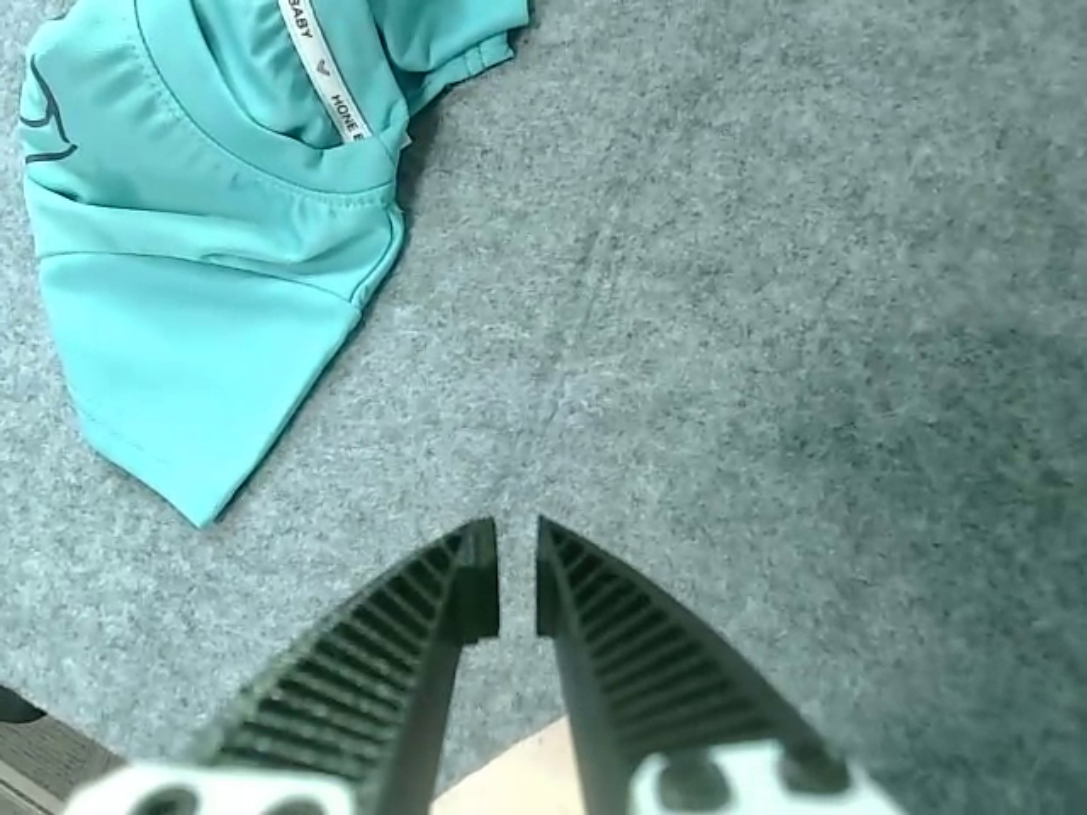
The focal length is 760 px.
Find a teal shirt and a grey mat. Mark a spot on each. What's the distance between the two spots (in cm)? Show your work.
Teal shirt: pixel (189, 257), depth ≈ 29.2 cm
Grey mat: pixel (816, 257), depth ≈ 25.5 cm
Gap across the image ≈ 22.5 cm
Depth gap = 29.2 - 25.5 = 3.7 cm
Total distance = √(gap across the image² + depth gap²) = √(22.5² + 3.7²) = 22.8 cm
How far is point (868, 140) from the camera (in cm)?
25.6
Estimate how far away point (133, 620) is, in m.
0.30
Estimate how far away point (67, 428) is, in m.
0.32
